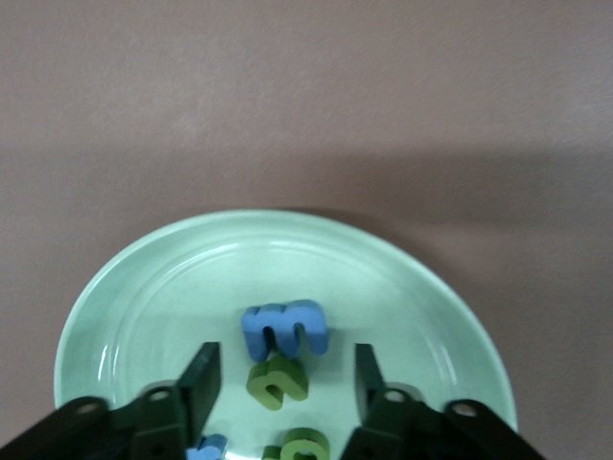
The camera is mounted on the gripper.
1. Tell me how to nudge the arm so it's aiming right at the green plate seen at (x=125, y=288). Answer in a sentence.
Depth aside, aligning with the green plate seen at (x=125, y=288) needs a move of 7.2 cm left and 3.7 cm up.
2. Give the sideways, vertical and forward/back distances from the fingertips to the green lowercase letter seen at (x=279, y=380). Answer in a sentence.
Reaching the green lowercase letter seen at (x=279, y=380) means the fingers travel 0.3 cm left, 0.2 cm down and 0.1 cm back.
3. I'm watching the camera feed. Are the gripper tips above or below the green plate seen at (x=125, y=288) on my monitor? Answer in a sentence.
In the camera image, the gripper tips are below the green plate seen at (x=125, y=288).
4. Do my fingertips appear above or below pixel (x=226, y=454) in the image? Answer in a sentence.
In the image, the fingertips are above pixel (x=226, y=454).
